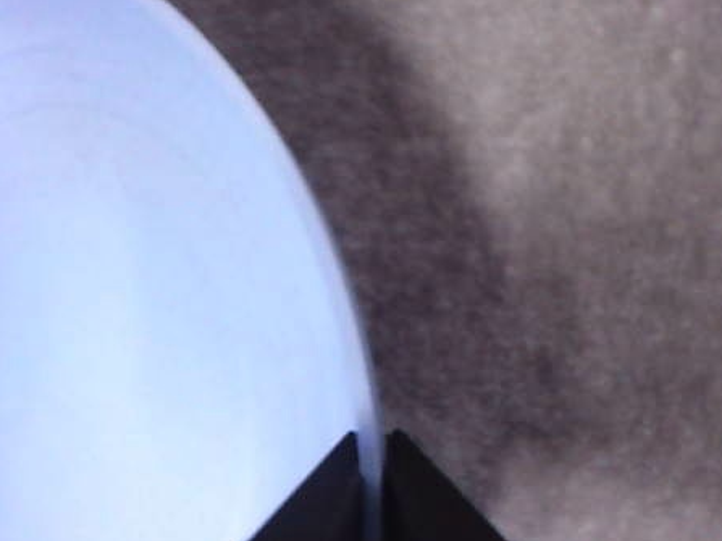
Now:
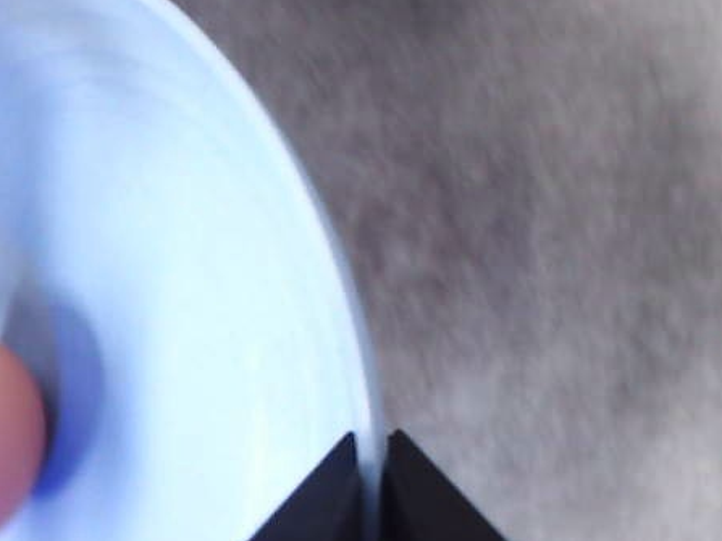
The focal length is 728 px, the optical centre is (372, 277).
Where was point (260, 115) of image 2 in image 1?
moved
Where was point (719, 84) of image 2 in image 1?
[482, 144]
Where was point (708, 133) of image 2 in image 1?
[472, 211]
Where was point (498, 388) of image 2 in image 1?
hidden
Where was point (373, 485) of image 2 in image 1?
on the gripper
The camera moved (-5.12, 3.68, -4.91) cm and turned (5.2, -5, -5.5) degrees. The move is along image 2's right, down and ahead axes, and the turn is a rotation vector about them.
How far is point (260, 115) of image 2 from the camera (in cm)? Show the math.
Same point in image 1: it moved, so can't triangulate
Depth ≈ 10.5 cm
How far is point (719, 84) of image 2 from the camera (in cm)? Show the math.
Same point in image 1: (482, 144)
Lens distortion: small
With the camera's turn undone = (482, 144) rotated by (-5.2, 5, 5.5) degrees = (556, 224)
Shift in x = 556 − 719 = -163 px
Pixels from centre = 556 − 372 = 184 px
Depth = (focal length × move right − pixels from centre × move ahead) ÷ shift = (728 × (-5.12) − 184 × (-4.91)) ÷ (-163) = (-3727.36 − (-903.44)) ÷ (-163) = -2823.92 ÷ (-163) = 17.3 cm
